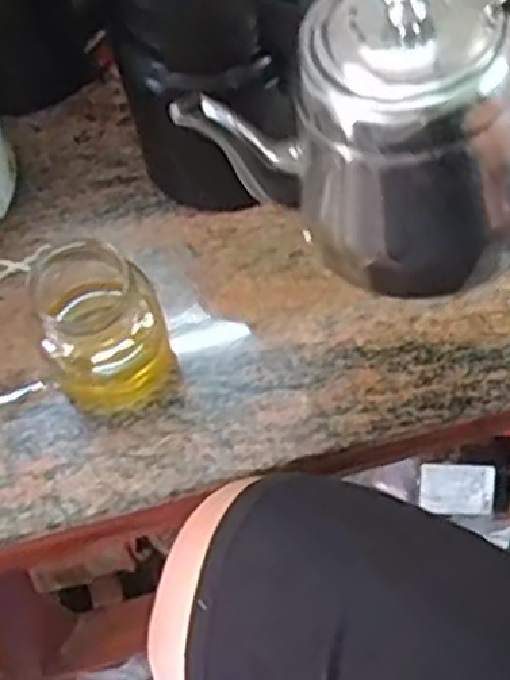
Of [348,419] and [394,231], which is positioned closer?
[394,231]

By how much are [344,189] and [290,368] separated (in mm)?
175

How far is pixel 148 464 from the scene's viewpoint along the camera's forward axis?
0.550 meters

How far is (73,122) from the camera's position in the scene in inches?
26.76

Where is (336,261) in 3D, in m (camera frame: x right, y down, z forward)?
(0.041, -0.038, 0.453)

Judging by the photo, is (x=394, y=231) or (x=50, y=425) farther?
(x=50, y=425)

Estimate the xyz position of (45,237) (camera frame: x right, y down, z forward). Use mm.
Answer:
(-140, -67, 633)

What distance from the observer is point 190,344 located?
59.0 centimetres

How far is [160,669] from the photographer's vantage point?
0.510 metres

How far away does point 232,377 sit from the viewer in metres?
0.574

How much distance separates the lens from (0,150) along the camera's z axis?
0.598 meters

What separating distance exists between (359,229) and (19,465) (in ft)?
0.859

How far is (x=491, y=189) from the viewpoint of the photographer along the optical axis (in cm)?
42.6

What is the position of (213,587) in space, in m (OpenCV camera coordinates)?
(-0.022, 0.131, 0.467)

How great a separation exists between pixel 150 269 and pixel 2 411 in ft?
0.448

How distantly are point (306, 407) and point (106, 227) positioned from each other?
191 millimetres

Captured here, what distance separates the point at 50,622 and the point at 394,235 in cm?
61.6

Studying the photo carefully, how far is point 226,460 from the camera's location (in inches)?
21.59

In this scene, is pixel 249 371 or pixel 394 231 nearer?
pixel 394 231

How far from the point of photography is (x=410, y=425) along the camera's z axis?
0.554 meters

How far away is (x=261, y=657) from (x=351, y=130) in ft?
0.848
